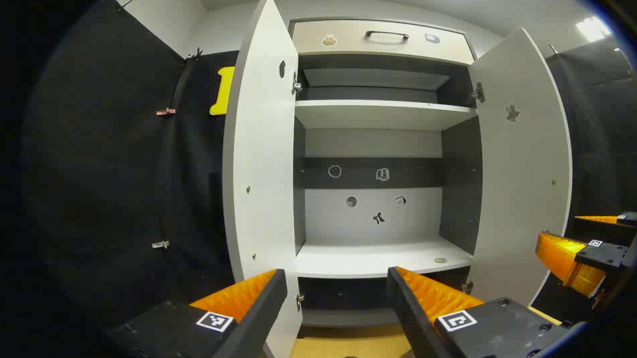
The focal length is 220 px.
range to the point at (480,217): 0.416 m.
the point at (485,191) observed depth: 0.406 m.
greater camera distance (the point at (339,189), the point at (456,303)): The point at (339,189).
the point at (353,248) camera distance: 0.610 m.
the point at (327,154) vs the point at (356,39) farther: The point at (327,154).
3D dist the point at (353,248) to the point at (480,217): 0.379 m.
